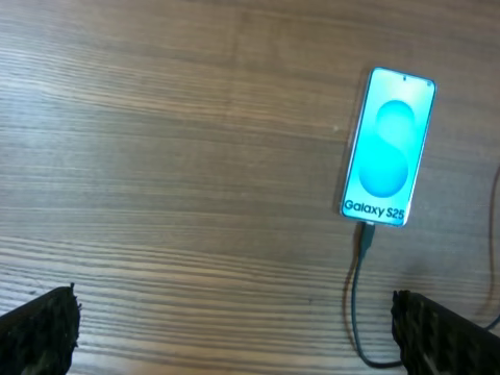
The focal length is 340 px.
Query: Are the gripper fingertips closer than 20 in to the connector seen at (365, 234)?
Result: Yep
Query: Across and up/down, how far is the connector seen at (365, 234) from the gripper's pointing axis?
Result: Right 4.8 in, down 4.6 in
